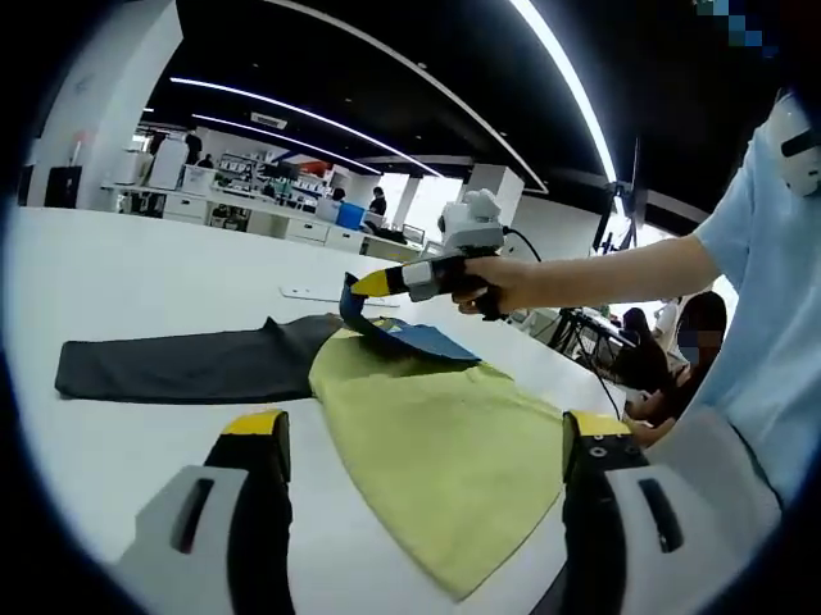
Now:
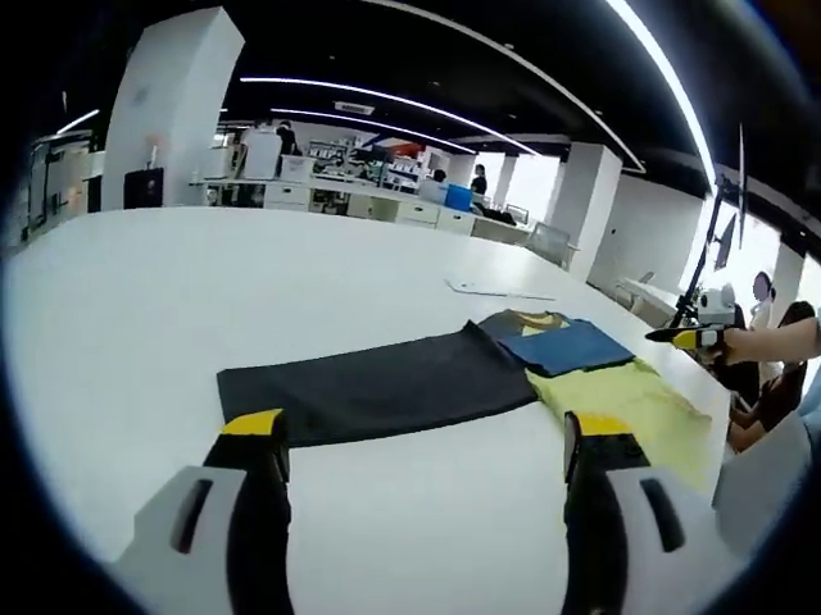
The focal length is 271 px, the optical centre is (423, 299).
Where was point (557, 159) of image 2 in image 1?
[460, 181]
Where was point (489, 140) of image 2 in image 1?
[395, 161]
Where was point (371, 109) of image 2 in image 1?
[284, 123]
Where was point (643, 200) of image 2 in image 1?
[543, 219]
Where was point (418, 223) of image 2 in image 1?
[306, 240]
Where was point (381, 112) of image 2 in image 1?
[294, 127]
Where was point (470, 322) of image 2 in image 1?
[270, 320]
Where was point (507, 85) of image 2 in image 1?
[417, 106]
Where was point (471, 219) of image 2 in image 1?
[360, 238]
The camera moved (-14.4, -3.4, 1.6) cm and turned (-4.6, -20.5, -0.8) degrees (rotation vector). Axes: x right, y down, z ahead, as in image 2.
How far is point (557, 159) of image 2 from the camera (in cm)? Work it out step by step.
Match in image 1: (460, 181)
Lens distortion: too large to triangulate
Estimated depth: about 464.0 cm
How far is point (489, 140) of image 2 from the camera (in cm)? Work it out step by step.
Match in image 1: (395, 161)
Lens distortion: too large to triangulate
Estimated depth: about 569.5 cm
